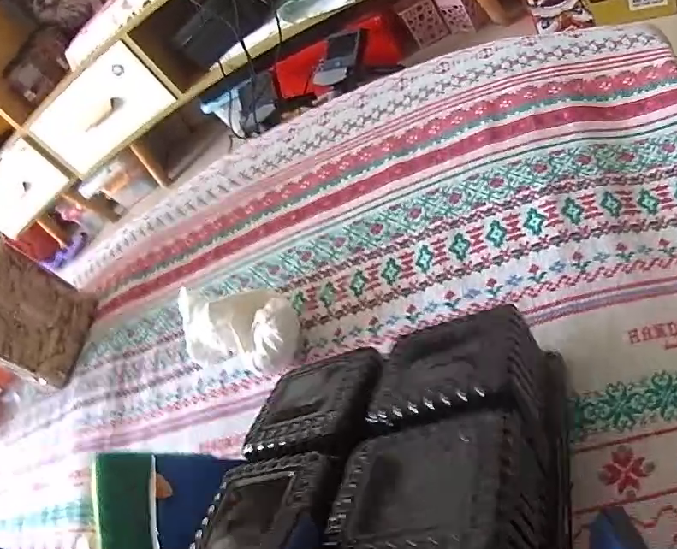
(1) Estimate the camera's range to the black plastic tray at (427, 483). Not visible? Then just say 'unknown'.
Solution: 115 mm.
